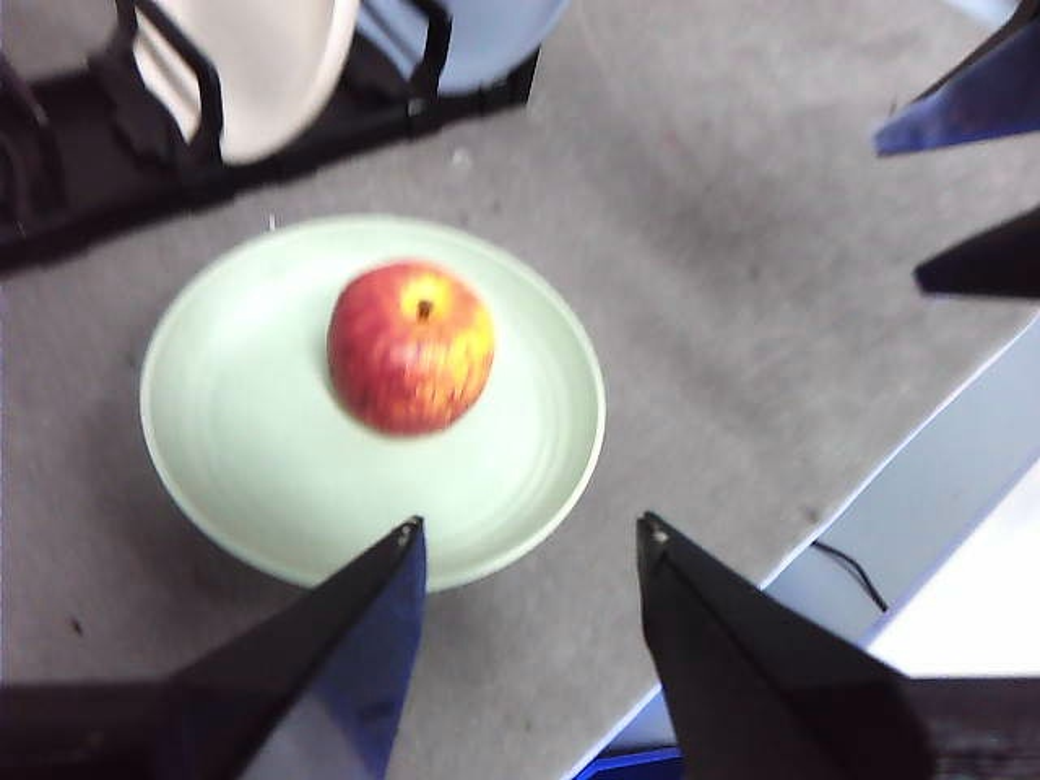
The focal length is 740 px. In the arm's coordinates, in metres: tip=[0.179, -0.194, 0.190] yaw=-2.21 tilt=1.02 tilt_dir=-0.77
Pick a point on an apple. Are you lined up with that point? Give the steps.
Apple: pixel (410, 345)
Spot straight below the gripper: (432, 751)
Offset right in the image ~ -0.027 m
Offset up in the image ~ 0.140 m
Image right, in the arm's axes = (cos(yaw), sin(yaw)) = (cos(-2.21), sin(-2.21)) = (-0.597, -0.803)
Image up, in the arm's axes = (-sin(yaw), cos(yaw)) = (0.803, -0.597)
Move = offset right * image right + offset up * image up = -0.027 * (-0.597, -0.803) + 0.140 * (0.803, -0.597) = (0.129, -0.062) m
Target = tip + move = (0.179, -0.194) + (0.129, -0.062) = (0.308, -0.256) m
Length of the move = sqrt(0.129**2 + (-0.062)**2) = 0.143 m
Lined up (within 0.02 m)? 0.143 >= 0.02, so no
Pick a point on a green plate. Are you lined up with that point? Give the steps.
Green plate: pixel (294, 486)
Spot straight below the gripper: (432, 751)
Offset right in the image ~ -0.067 m
Offset up in the image ~ 0.098 m
Image right, in the arm's axes = (cos(yaw), sin(yaw)) = (cos(-2.21), sin(-2.21)) = (-0.597, -0.803)
Image up, in the arm's axes = (-sin(yaw), cos(yaw)) = (0.803, -0.597)
Move = offset right * image right + offset up * image up = -0.067 * (-0.597, -0.803) + 0.098 * (0.803, -0.597) = (0.119, -0.005) m
Target = tip + move = (0.179, -0.194) + (0.119, -0.005) = (0.298, -0.199) m
Length of the move = sqrt(0.119**2 + (-0.005)**2) = 0.119 m
Lined up (within 0.02 m)? 0.119 >= 0.02, so no
